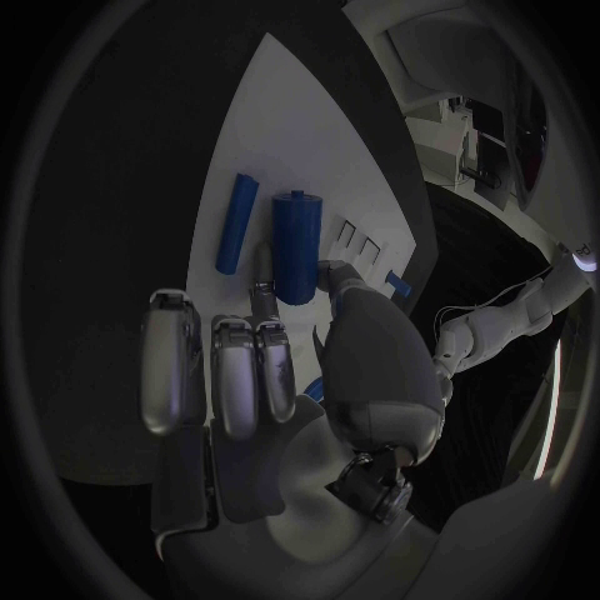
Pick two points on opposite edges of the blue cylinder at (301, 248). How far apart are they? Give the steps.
True size ≈ 3.1 cm
Edges: (273, 248), (318, 248)
Size in the image = 318 - 273 = 45 px
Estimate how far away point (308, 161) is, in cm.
11.5
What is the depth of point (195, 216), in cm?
9.1
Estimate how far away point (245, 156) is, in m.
0.090
